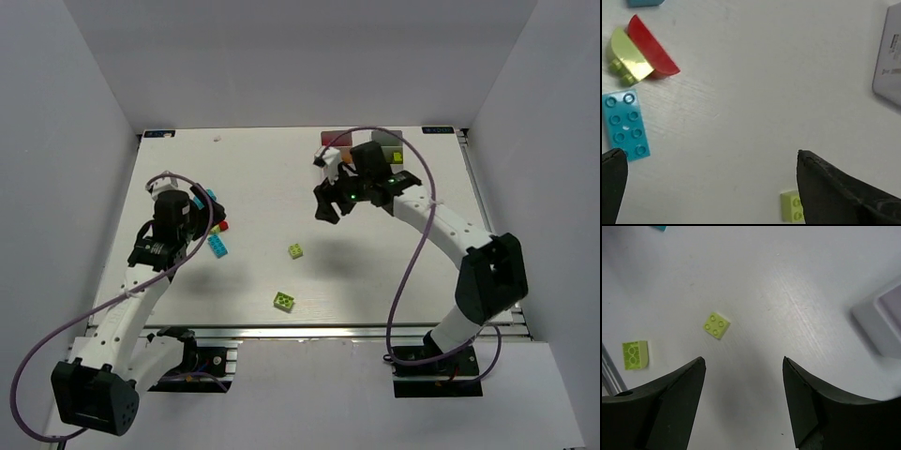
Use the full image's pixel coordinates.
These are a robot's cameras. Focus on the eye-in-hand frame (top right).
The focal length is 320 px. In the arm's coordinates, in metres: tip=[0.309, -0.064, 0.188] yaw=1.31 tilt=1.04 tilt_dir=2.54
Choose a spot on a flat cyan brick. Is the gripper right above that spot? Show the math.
Flat cyan brick: at (624, 125)
Going straight down, the gripper lands at: (631, 149)
Error right in the image ≈ -0.007 m
Error up in the image ≈ 0.022 m
Image right, in the arm's axes = (cos(yaw), sin(yaw)) = (cos(1.31), sin(1.31)) = (0.258, 0.966)
Image up, in the arm's axes = (-sin(yaw), cos(yaw)) = (-0.966, 0.258)
Move = error right × image right + error up × image up = -0.007 × (0.258, 0.966) + 0.022 × (-0.966, 0.258) = (-0.023, -0.001) m
Goal = tip + move = (0.309, -0.064) + (-0.023, -0.001) = (0.286, -0.065) m
Length of the move = √((-0.023)² + (-0.001)²) = 0.023 m
Lined up (within 0.02 m)? 0.023 ≥ 0.02, so no
